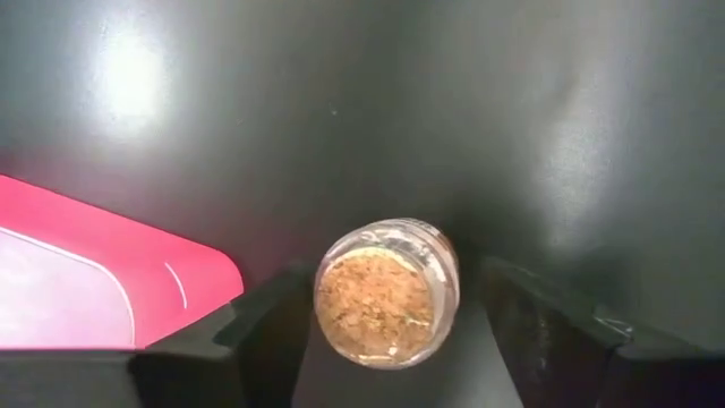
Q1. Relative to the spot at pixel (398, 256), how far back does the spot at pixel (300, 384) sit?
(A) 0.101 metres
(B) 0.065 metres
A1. B

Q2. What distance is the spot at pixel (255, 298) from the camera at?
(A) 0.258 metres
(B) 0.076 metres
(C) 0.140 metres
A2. B

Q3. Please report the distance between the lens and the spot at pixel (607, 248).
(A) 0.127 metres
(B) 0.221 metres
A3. A

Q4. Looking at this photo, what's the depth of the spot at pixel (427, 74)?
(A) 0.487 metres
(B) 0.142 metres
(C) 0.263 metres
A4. B

